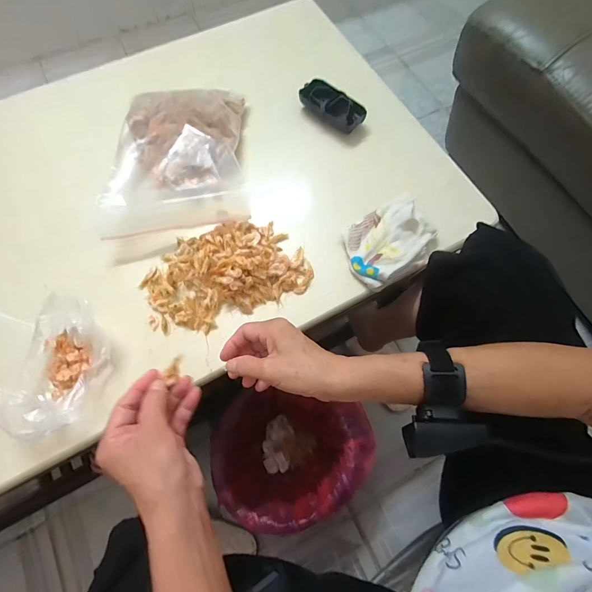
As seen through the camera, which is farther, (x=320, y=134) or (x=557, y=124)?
(x=557, y=124)

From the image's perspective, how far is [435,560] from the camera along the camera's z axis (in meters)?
0.338

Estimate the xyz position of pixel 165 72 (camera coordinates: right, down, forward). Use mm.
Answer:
(-258, -442, 676)

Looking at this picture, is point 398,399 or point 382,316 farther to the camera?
point 382,316

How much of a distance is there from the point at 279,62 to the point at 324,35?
96 mm

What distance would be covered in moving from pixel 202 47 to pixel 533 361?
2.513 ft

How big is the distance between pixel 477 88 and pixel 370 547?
3.749ft

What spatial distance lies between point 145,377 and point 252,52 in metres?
0.638

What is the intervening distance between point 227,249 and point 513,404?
365 mm

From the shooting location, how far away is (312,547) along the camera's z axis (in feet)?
2.350

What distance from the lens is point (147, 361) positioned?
0.424 metres

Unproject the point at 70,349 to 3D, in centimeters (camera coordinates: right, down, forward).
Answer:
(-27.5, 6.6, 41.6)

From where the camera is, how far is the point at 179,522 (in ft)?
0.868

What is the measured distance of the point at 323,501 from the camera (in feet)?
1.862

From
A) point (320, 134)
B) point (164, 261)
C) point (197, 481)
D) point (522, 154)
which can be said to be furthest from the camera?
point (522, 154)

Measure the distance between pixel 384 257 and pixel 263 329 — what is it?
0.206 metres

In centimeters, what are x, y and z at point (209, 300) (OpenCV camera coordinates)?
(-11.0, 0.7, 42.9)

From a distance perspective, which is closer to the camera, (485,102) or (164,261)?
(164,261)

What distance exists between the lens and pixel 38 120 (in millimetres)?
637

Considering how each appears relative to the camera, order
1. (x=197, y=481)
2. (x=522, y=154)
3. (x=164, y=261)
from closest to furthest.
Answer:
1. (x=197, y=481)
2. (x=164, y=261)
3. (x=522, y=154)

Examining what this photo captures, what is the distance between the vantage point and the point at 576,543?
285 millimetres

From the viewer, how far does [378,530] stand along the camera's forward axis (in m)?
0.740

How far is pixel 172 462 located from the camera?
0.936 ft
